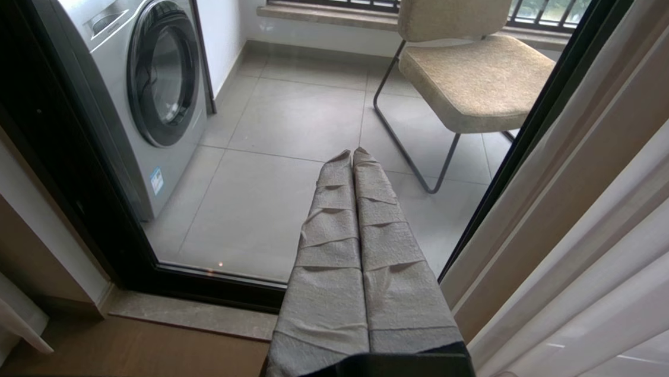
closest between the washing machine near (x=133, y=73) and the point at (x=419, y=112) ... the washing machine near (x=133, y=73)
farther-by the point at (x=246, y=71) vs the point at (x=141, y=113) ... 72.5 cm
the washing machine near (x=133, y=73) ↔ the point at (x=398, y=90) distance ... 105.5 cm
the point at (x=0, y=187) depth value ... 67.8 cm
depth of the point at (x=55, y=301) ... 99.8 cm
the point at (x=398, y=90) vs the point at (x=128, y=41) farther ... the point at (x=398, y=90)
